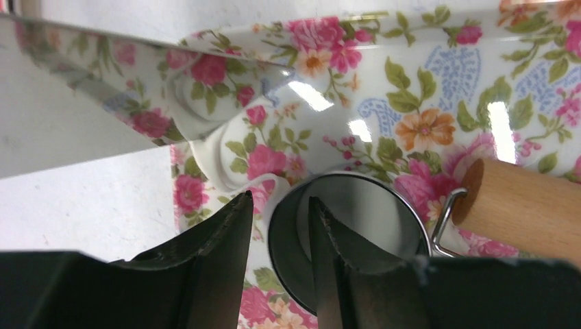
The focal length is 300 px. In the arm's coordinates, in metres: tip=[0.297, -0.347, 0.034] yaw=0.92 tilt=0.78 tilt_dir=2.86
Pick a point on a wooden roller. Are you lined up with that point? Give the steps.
Wooden roller: at (521, 205)
Spot straight below the gripper: (289, 194)
Error right in the image ≈ 0.099 m
Error up in the image ≈ 0.011 m (measured in the arm's xy plane; from this camera angle, the point appears below the landing spot)
Image right, in the arm's axes = (cos(yaw), sin(yaw)) = (cos(0.92), sin(0.92)) = (0.606, 0.796)
Image up, in the arm's axes = (-sin(yaw), cos(yaw)) = (-0.796, 0.606)
Move = error right · image right + error up · image up = 0.099 · (0.606, 0.796) + 0.011 · (-0.796, 0.606) = (0.051, 0.085) m
New position = tip + move = (0.297, -0.347) + (0.051, 0.085) = (0.348, -0.262) m
Length of the move = √(0.051² + 0.085²) = 0.099 m
Lined up (within 0.02 m)? 0.099 ≥ 0.02, so no
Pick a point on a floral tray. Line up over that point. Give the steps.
Floral tray: at (425, 82)
Spot straight below the gripper: (289, 194)
Error right in the image ≈ 0.065 m
Error up in the image ≈ 0.058 m
Image right, in the arm's axes = (cos(yaw), sin(yaw)) = (cos(0.92), sin(0.92)) = (0.606, 0.796)
Image up, in the arm's axes = (-sin(yaw), cos(yaw)) = (-0.796, 0.606)
Move = error right · image right + error up · image up = 0.065 · (0.606, 0.796) + 0.058 · (-0.796, 0.606) = (-0.007, 0.087) m
New position = tip + move = (0.297, -0.347) + (-0.007, 0.087) = (0.290, -0.260) m
Length of the move = √((-0.007)² + 0.087²) = 0.087 m
Lined up before moving (within 0.02 m)? 0.087 ≥ 0.02, so no
